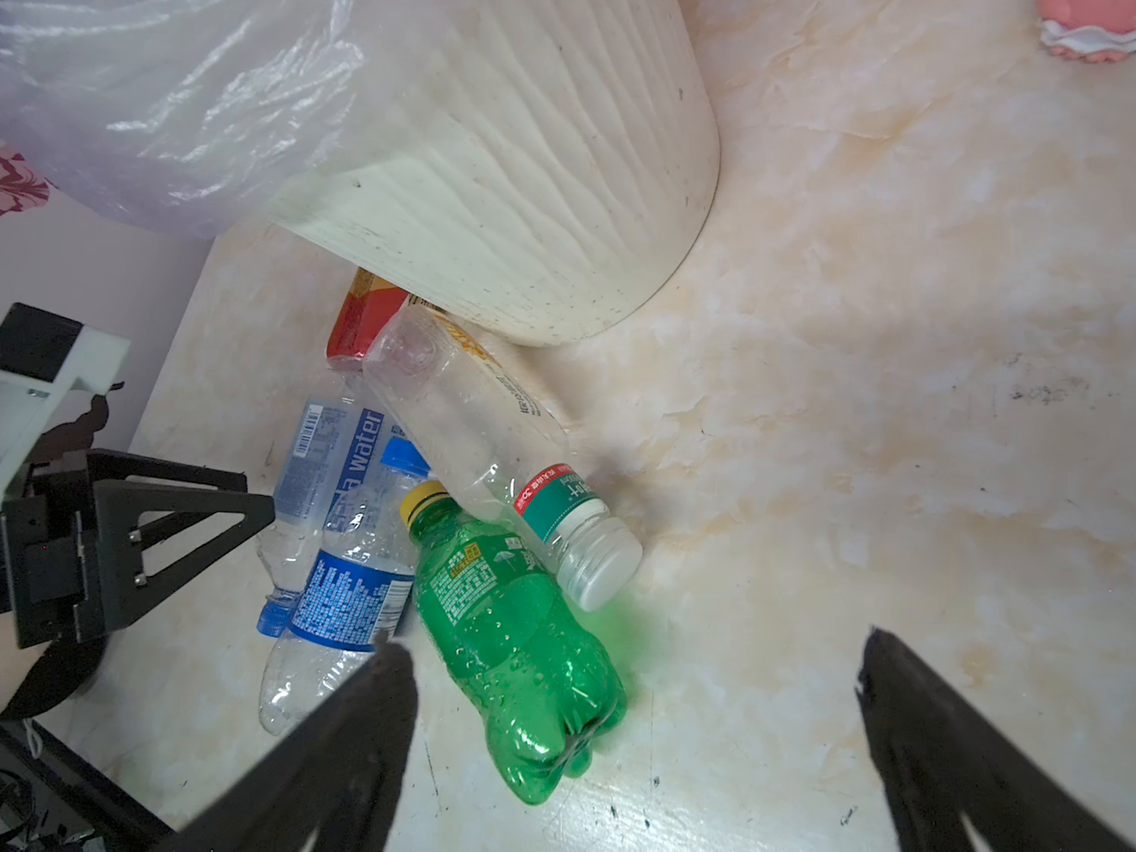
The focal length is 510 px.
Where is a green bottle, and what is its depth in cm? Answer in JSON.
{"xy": [532, 669], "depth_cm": 22.9}
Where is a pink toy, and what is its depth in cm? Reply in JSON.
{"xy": [1111, 4], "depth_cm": 23.0}
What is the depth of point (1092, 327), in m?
0.217
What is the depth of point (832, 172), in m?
0.296
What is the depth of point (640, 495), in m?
0.285
